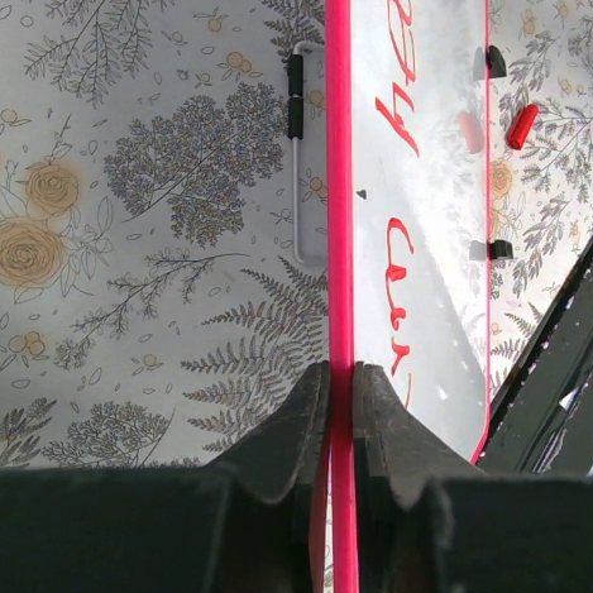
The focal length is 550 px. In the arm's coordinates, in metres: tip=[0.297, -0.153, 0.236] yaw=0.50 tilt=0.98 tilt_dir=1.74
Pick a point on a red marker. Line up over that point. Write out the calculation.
Red marker: at (526, 116)
Where the gripper would land: (200, 345)
Error right in the picture ≈ 0.267 m
Error up in the picture ≈ 0.192 m
Picture right, in the arm's axes = (cos(yaw), sin(yaw)) = (cos(0.50), sin(0.50)) = (0.878, 0.479)
Picture up, in the arm's axes = (-sin(yaw), cos(yaw)) = (-0.479, 0.878)
Move = error right * picture right + error up * picture up = 0.267 * (0.878, 0.479) + 0.192 * (-0.479, 0.878) = (0.142, 0.296) m
Target = tip + move = (0.297, -0.153) + (0.142, 0.296) = (0.439, 0.143) m
Distance to move = sqrt(0.142^2 + 0.296^2) = 0.328 m
Lined up before moving (within 0.02 m)? 0.328 >= 0.02, so no
